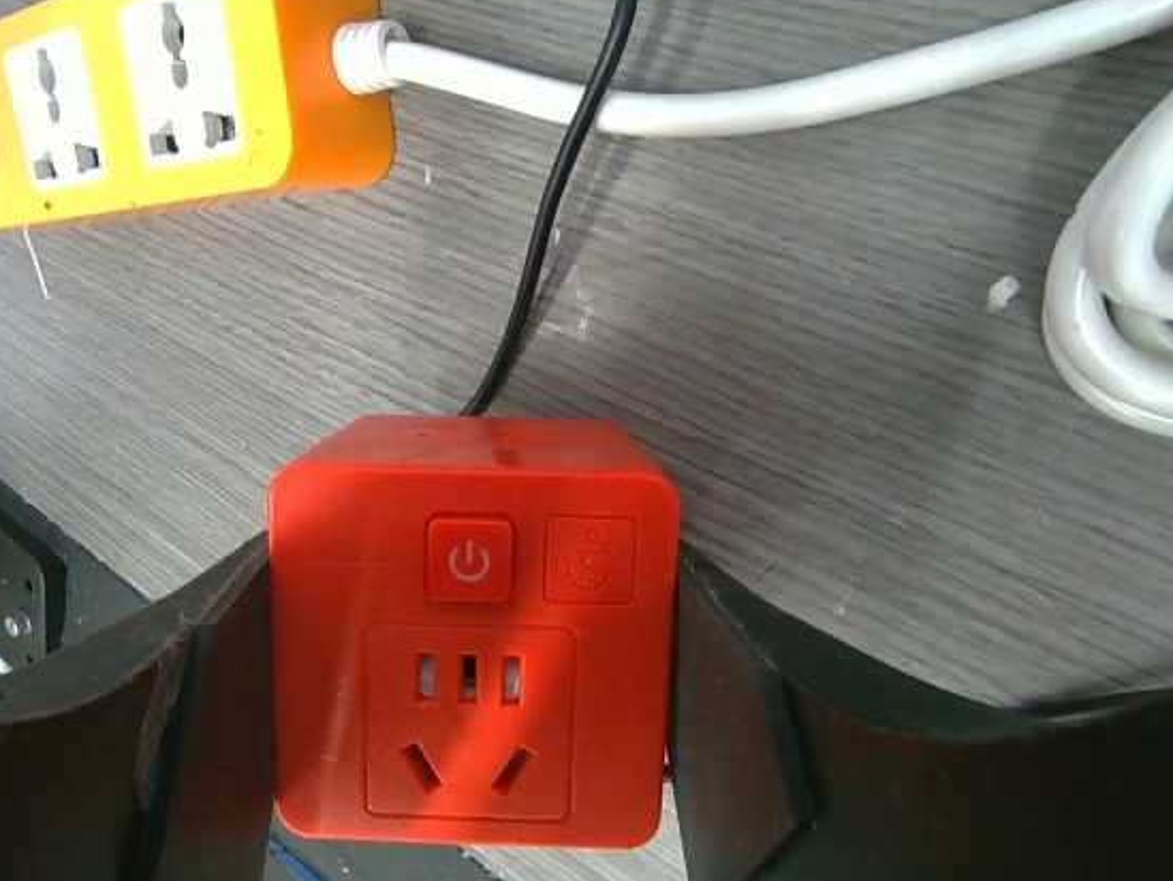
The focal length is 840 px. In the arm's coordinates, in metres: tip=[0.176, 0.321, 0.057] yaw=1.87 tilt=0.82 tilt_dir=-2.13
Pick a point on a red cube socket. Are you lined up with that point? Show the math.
Red cube socket: at (473, 659)
Where the gripper would land if lowered straight down: (479, 553)
Gap right in the picture ~ 0.020 m
Gap up in the picture ~ -0.001 m
Picture right, in the arm's axes = (cos(yaw), sin(yaw)) = (cos(1.87), sin(1.87)) = (-0.295, 0.956)
Picture up, in the arm's axes = (-sin(yaw), cos(yaw)) = (-0.956, -0.295)
Move = gap right * picture right + gap up * picture up = 0.020 * (-0.295, 0.956) + (-0.001) * (-0.956, -0.295) = (-0.005, 0.019) m
New position = tip + move = (0.176, 0.321) + (-0.005, 0.019) = (0.171, 0.340) m
Distance to move = sqrt((-0.005)**2 + 0.019**2) = 0.01965 m
Lined up (within 0.02 m)? 0.01965 < 0.02, so yes
